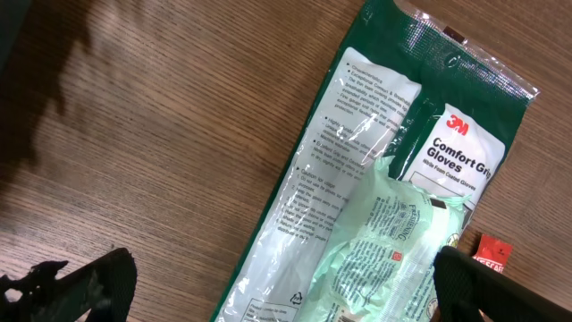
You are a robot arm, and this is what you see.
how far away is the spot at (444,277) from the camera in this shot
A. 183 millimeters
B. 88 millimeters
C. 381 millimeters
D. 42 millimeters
B
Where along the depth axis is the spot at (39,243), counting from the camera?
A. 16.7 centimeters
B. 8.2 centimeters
A
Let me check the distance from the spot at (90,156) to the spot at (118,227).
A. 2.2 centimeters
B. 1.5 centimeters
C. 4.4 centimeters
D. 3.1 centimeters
C
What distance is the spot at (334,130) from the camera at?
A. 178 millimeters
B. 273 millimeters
A
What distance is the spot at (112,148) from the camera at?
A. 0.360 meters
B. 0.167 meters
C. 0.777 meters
B
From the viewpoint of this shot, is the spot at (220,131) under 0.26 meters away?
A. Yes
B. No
A
